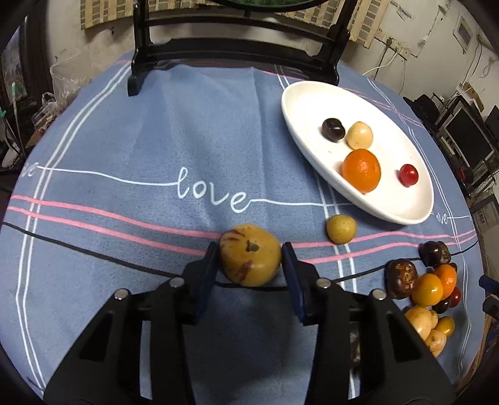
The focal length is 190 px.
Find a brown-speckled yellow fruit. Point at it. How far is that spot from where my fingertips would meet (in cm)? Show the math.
Where the fingertips would meet: at (248, 247), depth ≈ 13.1 cm
Brown-speckled yellow fruit: at (250, 252), depth ≈ 10.9 cm
Forward = object depth - fingertip depth = 10.9 - 13.1 = -2.2 cm
Right of the fingertips ≈ 0.1 cm
Down from the fingertips ≈ -0.3 cm
Total distance = √(forward² + right² + down²) = √((-2.2)² + 0.1² + (-0.3)²) = 2.2 cm
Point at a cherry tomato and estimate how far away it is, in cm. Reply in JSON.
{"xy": [408, 173], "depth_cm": 19.4}
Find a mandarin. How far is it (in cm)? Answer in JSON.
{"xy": [361, 169], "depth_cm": 15.6}
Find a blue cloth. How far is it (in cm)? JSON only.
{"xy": [142, 179], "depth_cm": 14.6}
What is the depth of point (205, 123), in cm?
19.4
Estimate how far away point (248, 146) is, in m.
0.187
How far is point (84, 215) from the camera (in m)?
0.115
